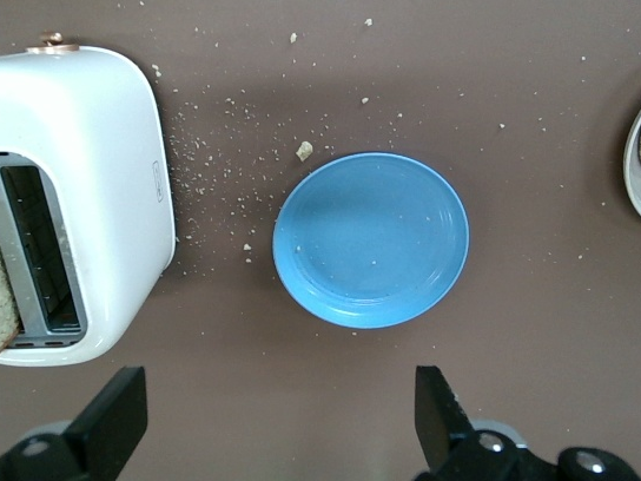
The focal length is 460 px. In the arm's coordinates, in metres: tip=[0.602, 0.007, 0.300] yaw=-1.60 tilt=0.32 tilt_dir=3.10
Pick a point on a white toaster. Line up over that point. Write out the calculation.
White toaster: at (60, 199)
Where the gripper would land: (300, 144)
Gap right in the image: about -0.149 m
Gap up in the image: about 0.013 m (as if seen from straight overhead; perspective puts the point's pixel below the landing spot)
Image right, in the arm's axes = (cos(yaw), sin(yaw)) = (cos(-1.60), sin(-1.60)) = (-0.029, -1.000)
Image up, in the arm's axes = (-sin(yaw), cos(yaw)) = (1.000, -0.029)
Move = gap right * image right + gap up * image up = -0.149 * (-0.029, -1.000) + 0.013 * (1.000, -0.029) = (0.017, 0.149) m
Goal = tip + move = (0.602, 0.007) + (0.017, 0.149) = (0.619, 0.156) m
Length of the move = sqrt(0.017^2 + 0.149^2) = 0.150 m
Lined up before moving (within 0.02 m)? 0.150 >= 0.02, so no
